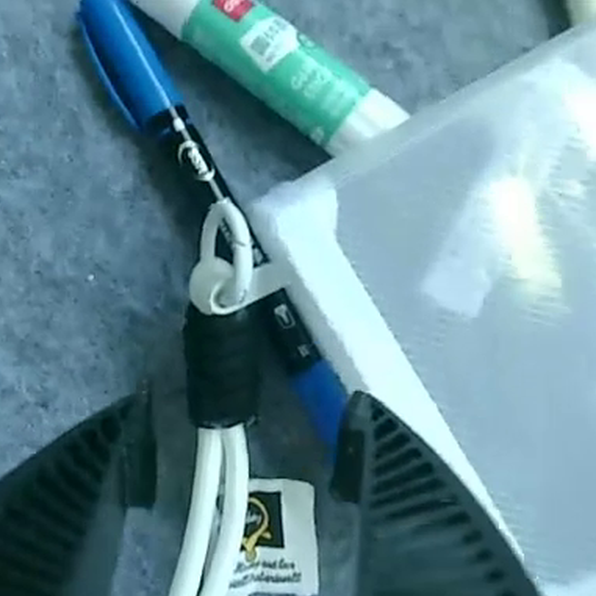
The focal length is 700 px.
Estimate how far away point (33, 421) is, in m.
0.181
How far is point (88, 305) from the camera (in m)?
0.184
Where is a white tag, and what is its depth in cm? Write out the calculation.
Pixel: (277, 559)
Endpoints: (273, 593), (276, 478)
Apparent span = √((276 - 273)² + (593 - 478)²) = 115 px
Real span ≈ 2.7 cm
Depth = focal length × real span / apparent span = 700 × 2.7 / 115 = 16.4 cm
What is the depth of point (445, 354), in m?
0.169
